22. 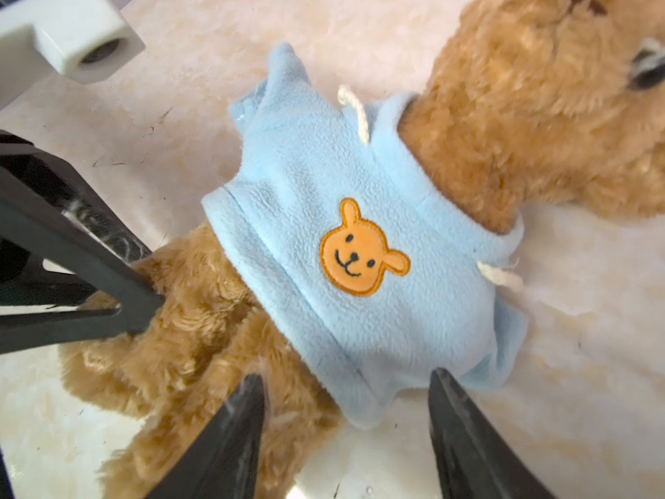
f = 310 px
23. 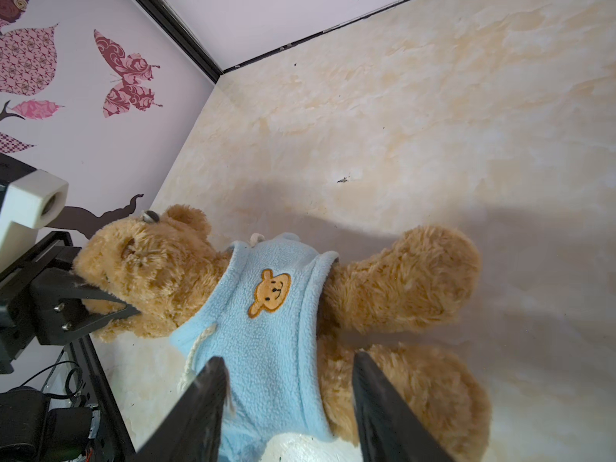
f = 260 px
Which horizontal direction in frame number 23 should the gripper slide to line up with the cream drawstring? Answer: left
